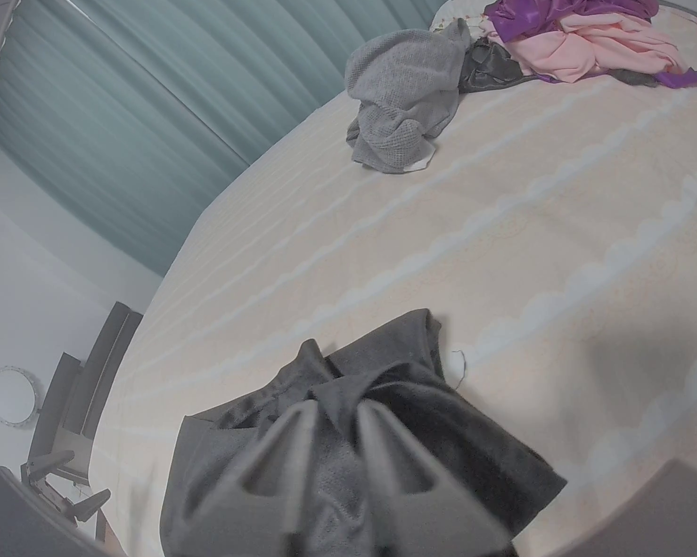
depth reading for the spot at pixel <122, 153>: 1165 millimetres
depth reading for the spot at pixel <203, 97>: 1053 millimetres
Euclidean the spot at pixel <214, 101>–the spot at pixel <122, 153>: 821 millimetres
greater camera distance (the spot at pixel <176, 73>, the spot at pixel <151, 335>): the spot at pixel <176, 73>
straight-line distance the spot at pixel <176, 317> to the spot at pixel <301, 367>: 463 millimetres
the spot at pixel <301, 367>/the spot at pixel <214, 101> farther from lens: the spot at pixel <214, 101>
